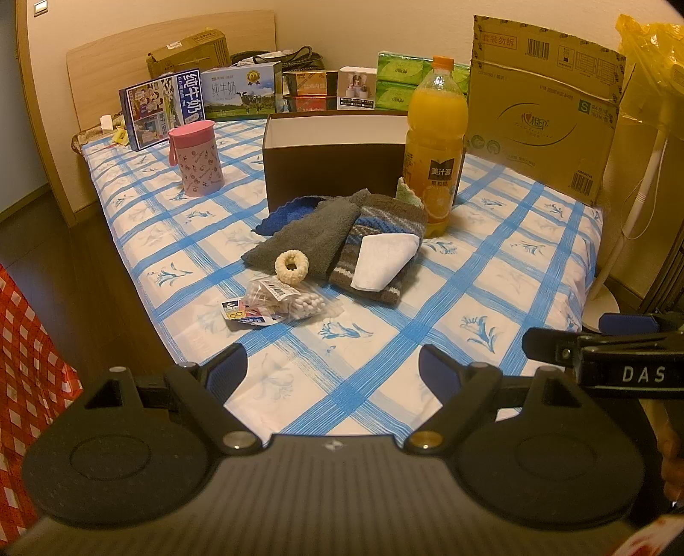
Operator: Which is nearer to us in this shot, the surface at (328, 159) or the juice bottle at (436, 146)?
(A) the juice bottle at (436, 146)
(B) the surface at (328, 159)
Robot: A
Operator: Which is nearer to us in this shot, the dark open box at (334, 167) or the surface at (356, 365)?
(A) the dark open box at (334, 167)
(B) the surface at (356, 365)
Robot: B
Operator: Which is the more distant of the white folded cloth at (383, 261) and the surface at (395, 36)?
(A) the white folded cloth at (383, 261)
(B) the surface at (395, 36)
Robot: B
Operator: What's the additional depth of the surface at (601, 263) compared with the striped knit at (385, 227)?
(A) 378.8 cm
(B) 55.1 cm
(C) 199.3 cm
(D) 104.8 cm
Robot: B
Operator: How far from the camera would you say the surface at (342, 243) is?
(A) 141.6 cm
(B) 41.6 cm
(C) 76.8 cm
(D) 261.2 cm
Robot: B
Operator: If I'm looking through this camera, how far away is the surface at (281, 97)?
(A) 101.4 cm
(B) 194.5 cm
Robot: A
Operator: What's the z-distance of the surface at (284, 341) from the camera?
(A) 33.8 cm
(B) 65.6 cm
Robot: A
